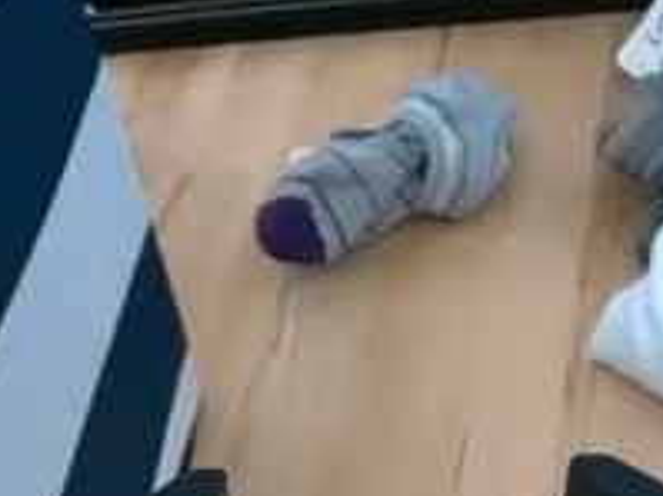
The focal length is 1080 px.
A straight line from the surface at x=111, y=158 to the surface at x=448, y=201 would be 17.5 cm long.
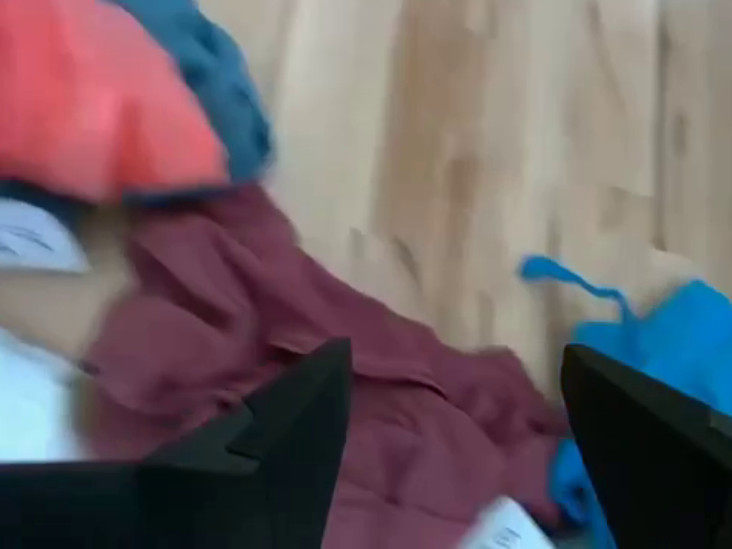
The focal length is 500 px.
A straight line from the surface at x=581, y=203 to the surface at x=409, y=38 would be 13.0 cm long.
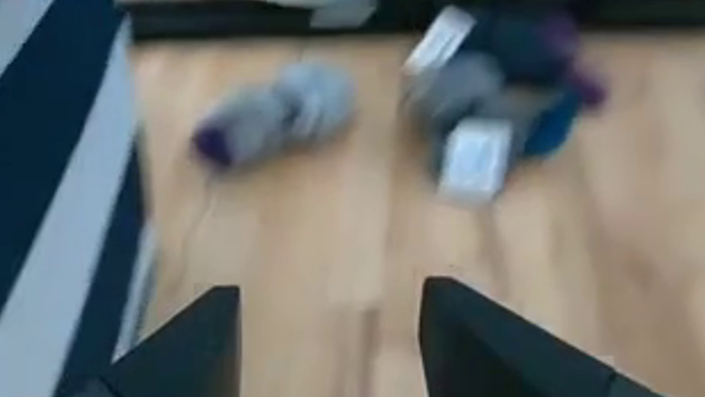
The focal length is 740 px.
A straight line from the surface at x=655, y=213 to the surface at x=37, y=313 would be 37.6 cm long.
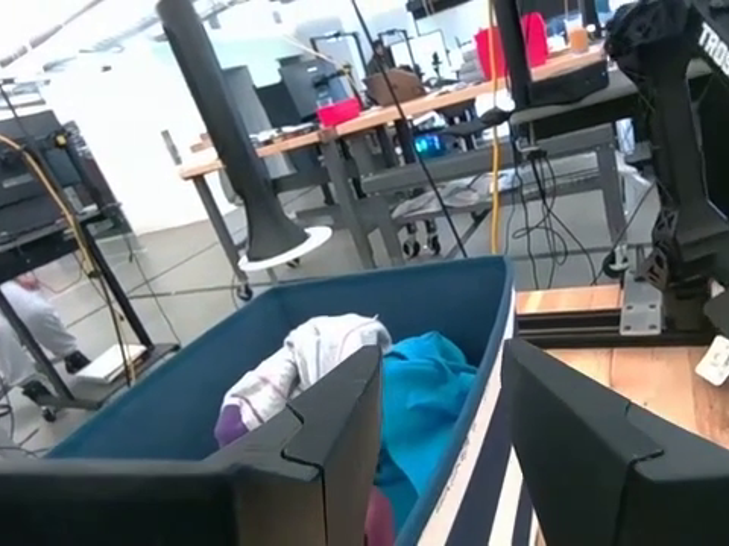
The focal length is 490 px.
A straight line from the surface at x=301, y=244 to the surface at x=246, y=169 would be 37.5 cm long.
